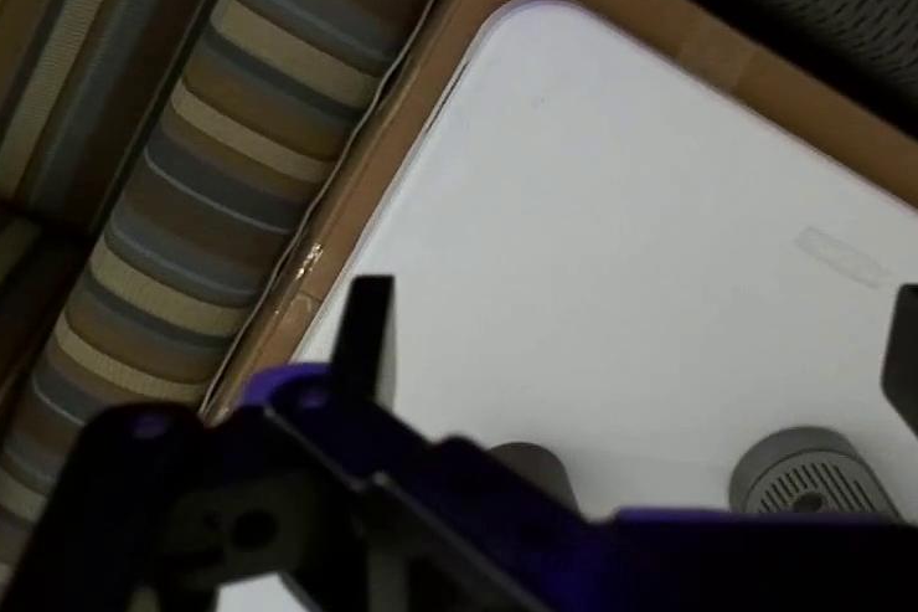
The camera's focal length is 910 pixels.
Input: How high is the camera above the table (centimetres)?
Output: approximately 58.7 centimetres
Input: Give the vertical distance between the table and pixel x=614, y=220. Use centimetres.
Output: approximately 0.0 centimetres
